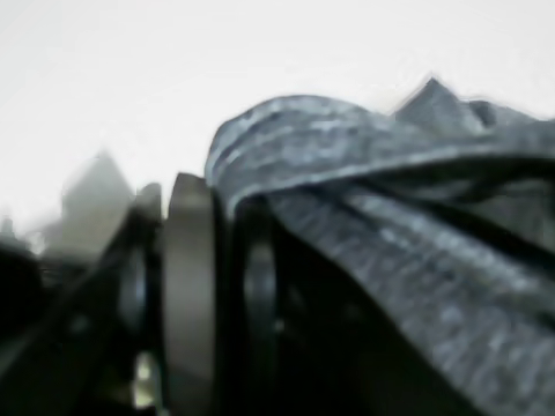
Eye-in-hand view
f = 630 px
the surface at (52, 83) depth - 9.9 inches
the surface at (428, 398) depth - 2.7 inches
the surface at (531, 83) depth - 8.1 inches
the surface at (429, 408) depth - 2.6 inches
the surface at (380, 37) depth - 8.8 inches
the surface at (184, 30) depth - 9.5 inches
